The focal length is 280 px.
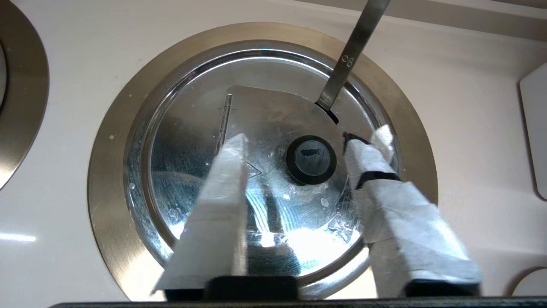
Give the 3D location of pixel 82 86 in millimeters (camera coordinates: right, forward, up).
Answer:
(-184, 260, 65)

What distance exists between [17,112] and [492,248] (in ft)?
1.457

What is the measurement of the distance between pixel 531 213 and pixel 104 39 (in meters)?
0.452

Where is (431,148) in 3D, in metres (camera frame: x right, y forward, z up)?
(0.155, 0.273, 0.007)

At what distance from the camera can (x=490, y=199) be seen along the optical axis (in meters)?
0.262

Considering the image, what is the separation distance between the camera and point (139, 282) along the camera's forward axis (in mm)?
209

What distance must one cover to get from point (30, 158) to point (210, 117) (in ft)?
0.508

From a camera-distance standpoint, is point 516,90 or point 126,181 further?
point 516,90

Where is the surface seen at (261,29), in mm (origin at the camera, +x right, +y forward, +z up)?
(-15, 289, 132)

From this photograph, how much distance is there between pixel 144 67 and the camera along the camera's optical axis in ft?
0.868

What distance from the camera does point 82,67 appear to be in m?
0.266

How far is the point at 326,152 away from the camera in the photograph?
236mm

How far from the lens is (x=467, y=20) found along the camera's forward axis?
31.0cm

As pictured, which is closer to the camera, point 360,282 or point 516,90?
point 360,282

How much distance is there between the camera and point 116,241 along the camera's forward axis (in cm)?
21.6

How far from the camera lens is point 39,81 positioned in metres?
0.256

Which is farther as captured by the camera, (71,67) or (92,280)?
(71,67)

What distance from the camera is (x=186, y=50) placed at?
272 millimetres

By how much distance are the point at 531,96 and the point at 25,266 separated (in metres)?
0.484

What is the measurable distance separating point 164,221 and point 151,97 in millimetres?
114

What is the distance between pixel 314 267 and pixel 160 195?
14.0 centimetres
